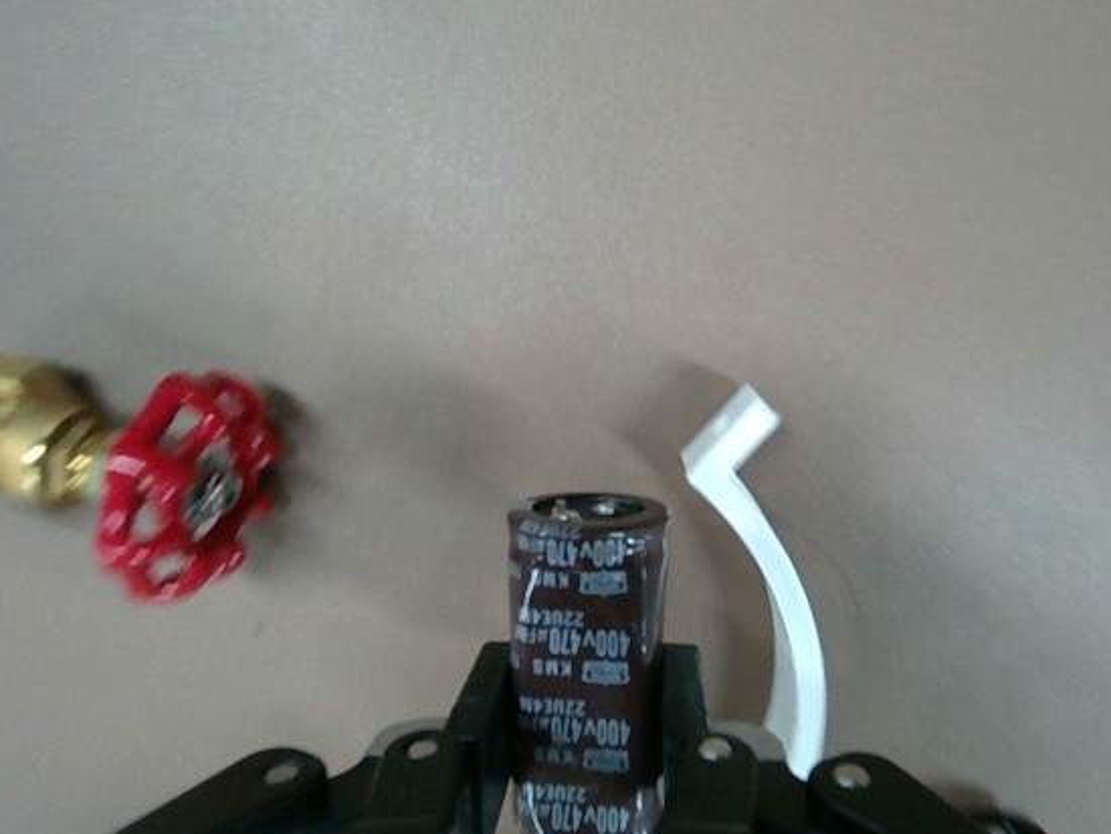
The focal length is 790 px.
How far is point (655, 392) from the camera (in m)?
0.20
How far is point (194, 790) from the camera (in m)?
0.11
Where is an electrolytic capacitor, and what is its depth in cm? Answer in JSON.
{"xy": [586, 552], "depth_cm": 12.8}
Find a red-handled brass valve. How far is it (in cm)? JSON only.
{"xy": [174, 477], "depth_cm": 15.7}
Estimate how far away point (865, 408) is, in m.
0.21
